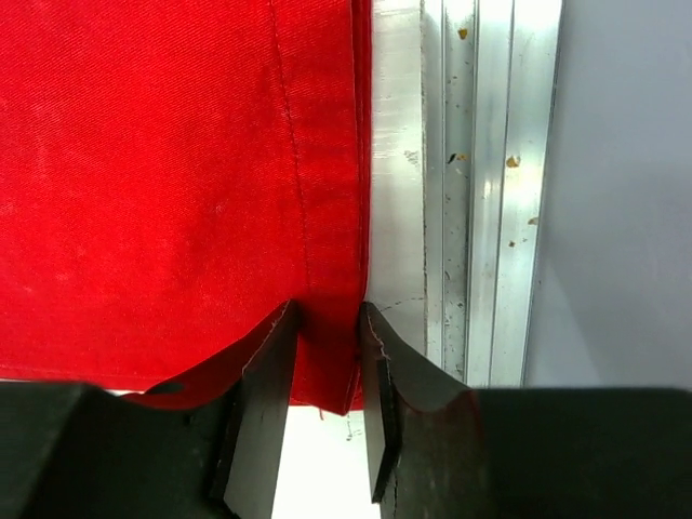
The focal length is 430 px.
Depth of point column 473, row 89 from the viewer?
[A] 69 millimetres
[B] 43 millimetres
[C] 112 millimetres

C

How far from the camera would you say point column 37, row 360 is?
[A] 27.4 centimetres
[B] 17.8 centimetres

B

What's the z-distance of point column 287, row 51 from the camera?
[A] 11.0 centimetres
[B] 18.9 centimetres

A

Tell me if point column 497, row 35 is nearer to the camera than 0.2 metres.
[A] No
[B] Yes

B

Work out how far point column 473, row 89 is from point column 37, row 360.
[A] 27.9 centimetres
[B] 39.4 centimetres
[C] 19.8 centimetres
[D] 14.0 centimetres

C

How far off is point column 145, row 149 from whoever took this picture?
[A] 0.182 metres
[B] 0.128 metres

B

